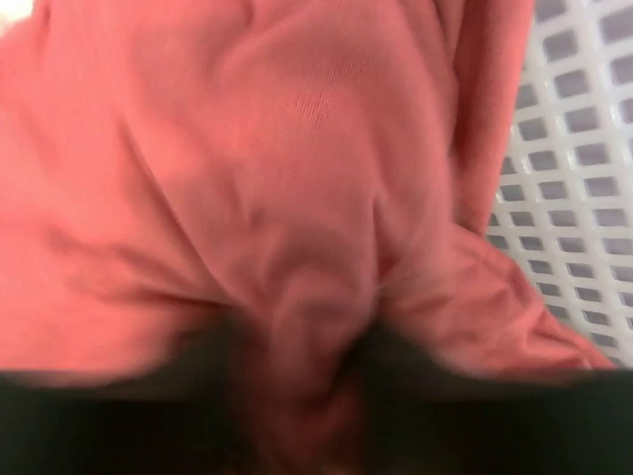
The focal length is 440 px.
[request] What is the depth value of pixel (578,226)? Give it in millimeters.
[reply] Around 140 mm
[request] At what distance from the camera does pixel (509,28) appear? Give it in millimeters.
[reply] Around 111 mm
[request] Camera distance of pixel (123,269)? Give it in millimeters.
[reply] Around 117 mm
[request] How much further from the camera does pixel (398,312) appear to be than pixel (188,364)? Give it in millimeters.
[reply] Around 30 mm
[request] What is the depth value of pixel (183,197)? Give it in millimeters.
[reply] Around 108 mm
